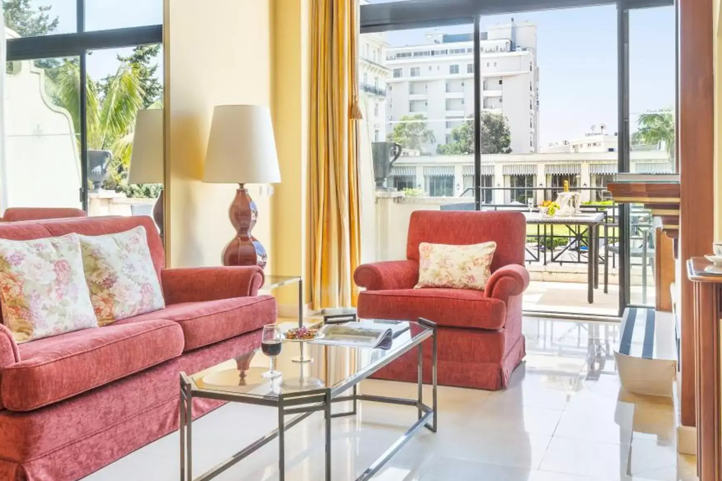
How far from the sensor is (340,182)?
5.57 m

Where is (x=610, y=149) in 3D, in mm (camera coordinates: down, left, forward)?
(-685, -1872, 5083)

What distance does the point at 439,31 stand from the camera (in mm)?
5525

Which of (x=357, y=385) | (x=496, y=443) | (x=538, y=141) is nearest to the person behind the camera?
(x=496, y=443)

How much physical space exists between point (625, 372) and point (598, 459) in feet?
3.03

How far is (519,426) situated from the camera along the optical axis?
3.02 metres

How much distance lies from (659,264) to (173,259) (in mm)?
3310

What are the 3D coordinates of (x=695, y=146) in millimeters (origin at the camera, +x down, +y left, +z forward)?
(-371, -1320, 2658)

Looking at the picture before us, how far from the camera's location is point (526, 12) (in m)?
5.19

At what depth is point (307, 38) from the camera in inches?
222

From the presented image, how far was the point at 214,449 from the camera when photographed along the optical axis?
2836 millimetres

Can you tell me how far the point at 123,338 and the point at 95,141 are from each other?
161 centimetres

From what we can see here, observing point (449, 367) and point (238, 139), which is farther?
point (238, 139)

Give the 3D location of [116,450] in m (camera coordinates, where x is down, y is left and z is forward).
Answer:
(0.80, 0.93, 2.76)

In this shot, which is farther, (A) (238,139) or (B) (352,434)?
(A) (238,139)

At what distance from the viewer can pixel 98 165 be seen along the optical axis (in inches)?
156

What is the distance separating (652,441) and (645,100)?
112 inches

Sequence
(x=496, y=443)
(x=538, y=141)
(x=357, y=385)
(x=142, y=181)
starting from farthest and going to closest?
1. (x=538, y=141)
2. (x=142, y=181)
3. (x=357, y=385)
4. (x=496, y=443)

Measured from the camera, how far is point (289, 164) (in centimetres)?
564

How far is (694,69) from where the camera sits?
263 cm

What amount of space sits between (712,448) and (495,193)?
3.59m

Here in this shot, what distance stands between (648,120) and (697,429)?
121 inches

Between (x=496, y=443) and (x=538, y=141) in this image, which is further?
(x=538, y=141)
